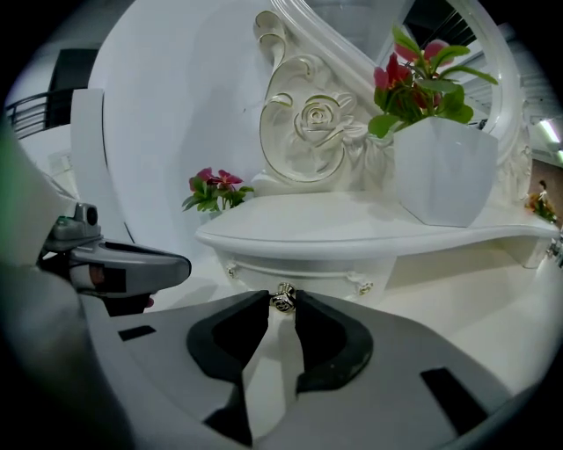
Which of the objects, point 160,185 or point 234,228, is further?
point 160,185

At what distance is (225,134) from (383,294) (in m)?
0.34

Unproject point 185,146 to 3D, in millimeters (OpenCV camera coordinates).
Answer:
(-225, -181, 241)

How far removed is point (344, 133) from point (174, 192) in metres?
0.40

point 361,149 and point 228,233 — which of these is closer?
point 228,233

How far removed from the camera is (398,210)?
90 mm

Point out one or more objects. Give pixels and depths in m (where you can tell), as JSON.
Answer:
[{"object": "shallow white drawer", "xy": [303, 269], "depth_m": 0.104}, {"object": "rose", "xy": [308, 122], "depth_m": 0.130}, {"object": "small silver rosette-shaped knob", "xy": [284, 301]}, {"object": "raised white shelf", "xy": [352, 231], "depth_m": 0.076}]

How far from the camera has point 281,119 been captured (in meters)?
0.15

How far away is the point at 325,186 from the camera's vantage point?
0.563 feet

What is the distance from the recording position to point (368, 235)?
6.9cm

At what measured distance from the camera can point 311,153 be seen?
0.16m

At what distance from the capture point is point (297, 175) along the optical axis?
0.574 feet

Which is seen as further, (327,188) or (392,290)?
(327,188)

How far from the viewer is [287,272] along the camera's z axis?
109 mm

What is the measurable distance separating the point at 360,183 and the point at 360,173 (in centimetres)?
1.3

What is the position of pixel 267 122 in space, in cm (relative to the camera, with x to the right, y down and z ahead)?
(-2.0, -13.8, 15.4)

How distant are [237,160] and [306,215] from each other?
189mm

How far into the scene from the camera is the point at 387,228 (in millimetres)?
71
